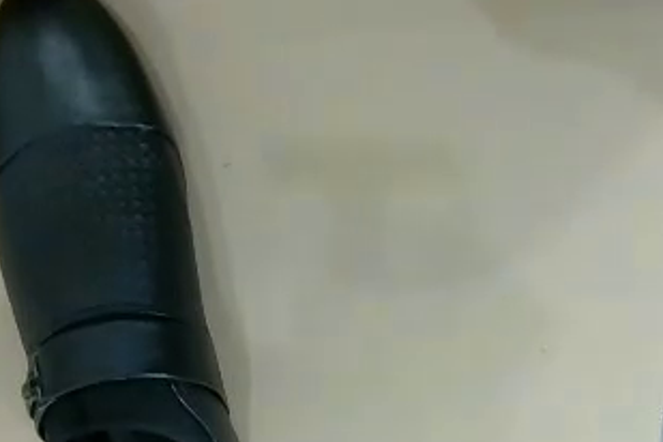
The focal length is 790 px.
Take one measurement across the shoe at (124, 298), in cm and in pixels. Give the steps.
Actual size ≈ 7.4 cm
Opposite edges: (18, 321), (198, 283)
Size in the image = √((198 - 18)² + (321 - 283)²) = 184 px
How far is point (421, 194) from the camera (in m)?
0.352
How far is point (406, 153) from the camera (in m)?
0.345
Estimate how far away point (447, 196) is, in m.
0.353
